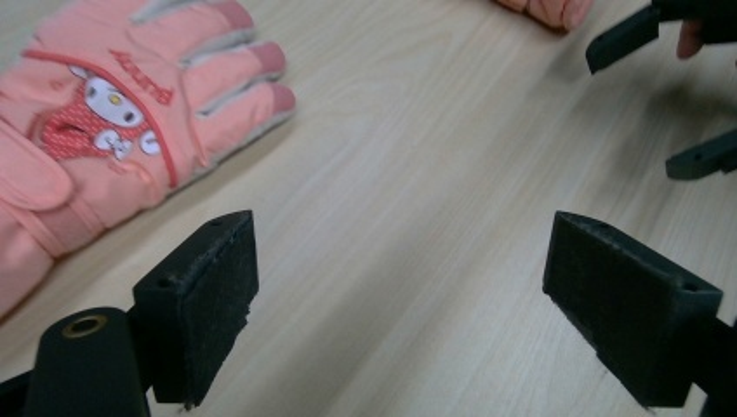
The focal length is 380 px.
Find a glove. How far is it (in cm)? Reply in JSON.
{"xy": [94, 122], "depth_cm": 16.9}
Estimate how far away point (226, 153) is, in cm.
19.7
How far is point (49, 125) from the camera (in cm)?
16.2
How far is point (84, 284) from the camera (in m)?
0.170
